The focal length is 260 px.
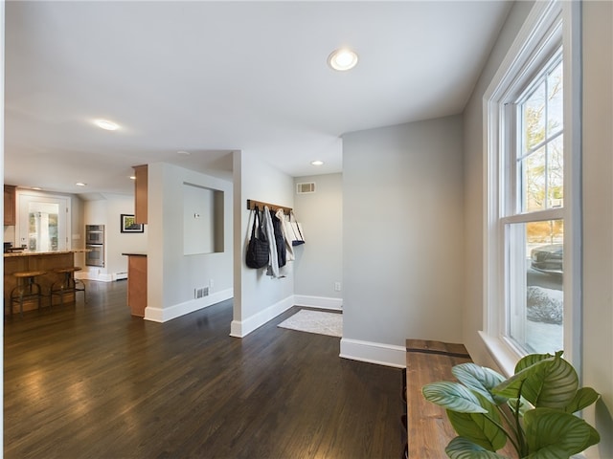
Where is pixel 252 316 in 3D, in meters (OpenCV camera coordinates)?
(-0.70, 1.12, 3.31)

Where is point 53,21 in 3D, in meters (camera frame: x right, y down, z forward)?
(-1.18, -0.97, 1.19)

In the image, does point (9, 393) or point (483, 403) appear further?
point (9, 393)

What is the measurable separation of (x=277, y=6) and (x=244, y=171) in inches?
84.6

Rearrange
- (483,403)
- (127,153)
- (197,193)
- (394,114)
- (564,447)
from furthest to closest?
(197,193)
(127,153)
(394,114)
(483,403)
(564,447)

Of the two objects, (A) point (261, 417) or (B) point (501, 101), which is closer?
(B) point (501, 101)

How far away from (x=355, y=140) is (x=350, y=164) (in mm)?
250

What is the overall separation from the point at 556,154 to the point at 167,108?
7.98 ft

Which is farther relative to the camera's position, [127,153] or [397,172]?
[127,153]

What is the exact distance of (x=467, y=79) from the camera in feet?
5.48

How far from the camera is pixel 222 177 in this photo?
4602 mm

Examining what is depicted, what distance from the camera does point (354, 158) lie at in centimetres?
254

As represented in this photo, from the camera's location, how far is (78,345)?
2.83m

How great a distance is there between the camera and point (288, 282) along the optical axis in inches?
170

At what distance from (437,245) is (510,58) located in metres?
1.45

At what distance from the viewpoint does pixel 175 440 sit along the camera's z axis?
1562 millimetres

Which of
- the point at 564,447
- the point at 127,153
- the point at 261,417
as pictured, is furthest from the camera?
the point at 127,153

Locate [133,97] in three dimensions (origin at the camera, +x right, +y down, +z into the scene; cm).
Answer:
(-125, -96, 185)

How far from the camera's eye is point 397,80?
1684 mm

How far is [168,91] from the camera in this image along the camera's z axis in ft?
5.87

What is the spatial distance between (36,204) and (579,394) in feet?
29.7

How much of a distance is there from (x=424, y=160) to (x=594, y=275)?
1.80m

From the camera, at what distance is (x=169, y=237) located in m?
3.70
